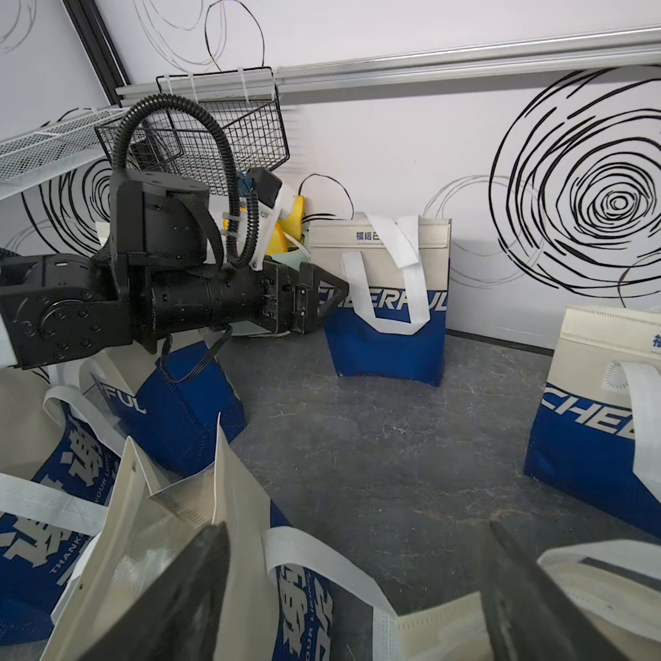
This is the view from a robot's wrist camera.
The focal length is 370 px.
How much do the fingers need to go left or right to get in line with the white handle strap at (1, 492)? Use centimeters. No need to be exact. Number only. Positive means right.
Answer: -33
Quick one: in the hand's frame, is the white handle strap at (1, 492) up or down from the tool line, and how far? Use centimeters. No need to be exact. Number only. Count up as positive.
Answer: -19
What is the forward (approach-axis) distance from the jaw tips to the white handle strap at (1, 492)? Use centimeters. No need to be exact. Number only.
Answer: 18
